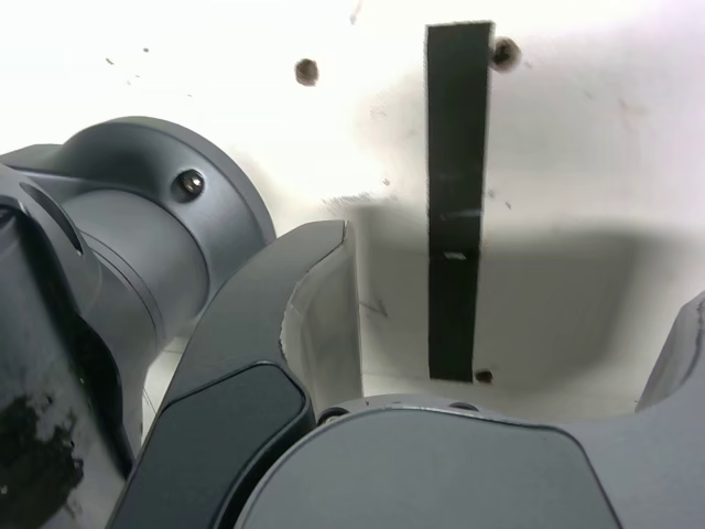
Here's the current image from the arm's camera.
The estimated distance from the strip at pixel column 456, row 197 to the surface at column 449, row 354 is 7.6 centimeters.
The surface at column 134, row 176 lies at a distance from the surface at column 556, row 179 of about 15.2 centimeters.
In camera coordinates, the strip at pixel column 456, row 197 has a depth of 15.8 centimeters.
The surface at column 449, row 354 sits 19.7 centimeters from the camera.
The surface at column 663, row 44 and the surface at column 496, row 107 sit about 4.7 centimeters from each other.
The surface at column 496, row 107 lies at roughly 13.9 centimeters from the camera.
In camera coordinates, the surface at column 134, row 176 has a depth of 15.9 centimeters.
